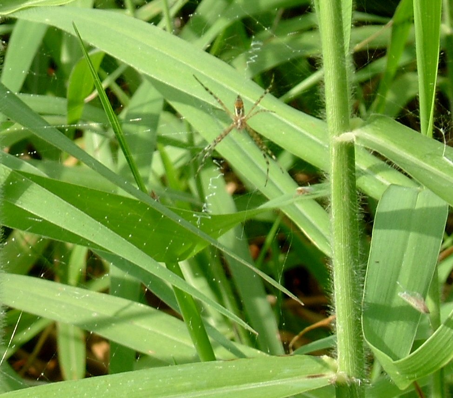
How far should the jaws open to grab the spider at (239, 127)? 0.016 m
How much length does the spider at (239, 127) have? 0.026 m
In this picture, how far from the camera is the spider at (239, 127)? 0.166 m
